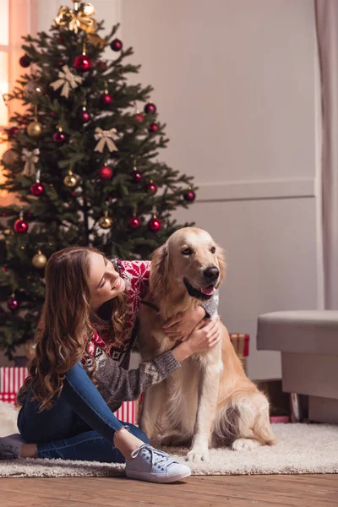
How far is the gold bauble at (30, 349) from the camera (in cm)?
359.2
